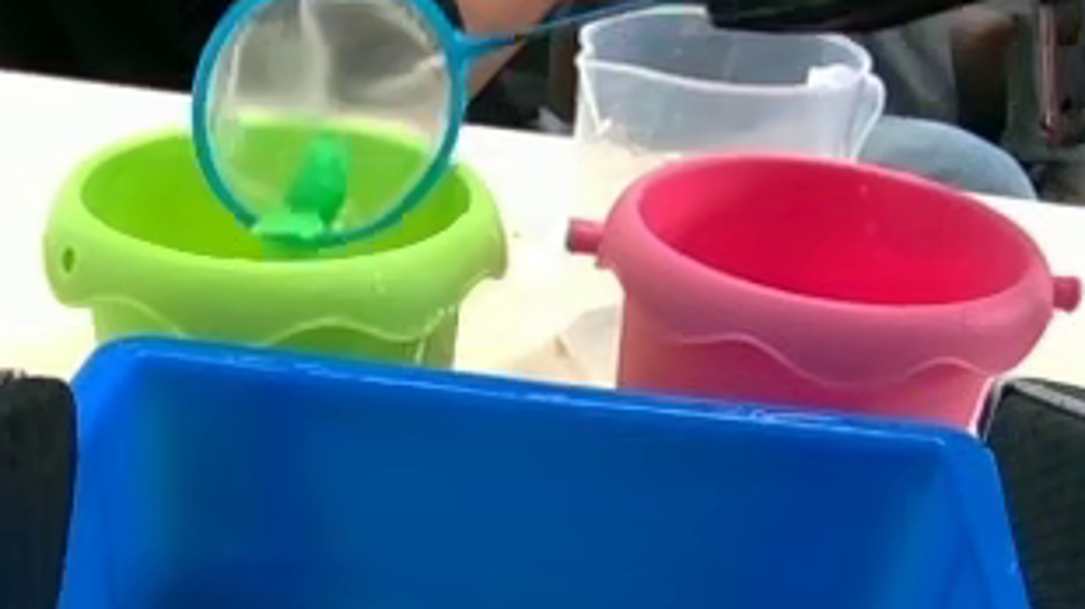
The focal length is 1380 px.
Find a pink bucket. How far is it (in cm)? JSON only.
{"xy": [719, 232], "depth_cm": 38.2}
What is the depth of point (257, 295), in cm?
31.8
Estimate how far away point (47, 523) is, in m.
0.091
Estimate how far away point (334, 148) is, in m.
0.365
